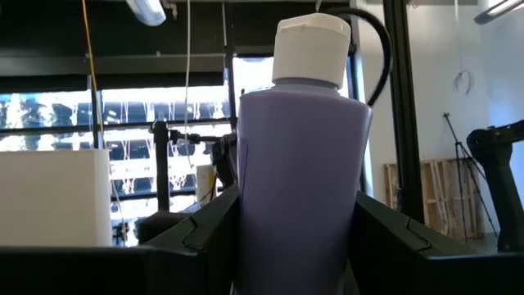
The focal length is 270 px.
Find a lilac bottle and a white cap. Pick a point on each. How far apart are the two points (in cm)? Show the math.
Lilac bottle: pixel (304, 125), depth ≈ 7.5 cm
White cap: pixel (312, 39), depth ≈ 8.0 cm
Gap in the image plane ≈ 2.7 cm
Depth gap = 8.0 - 7.5 = 0.5 cm
Straight-line distance = √(gap in the image plane² + depth gap²) = √(2.7² + 0.5²) = 2.7 cm
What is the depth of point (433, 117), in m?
3.095
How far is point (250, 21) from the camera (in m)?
3.141
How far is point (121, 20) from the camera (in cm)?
287.4
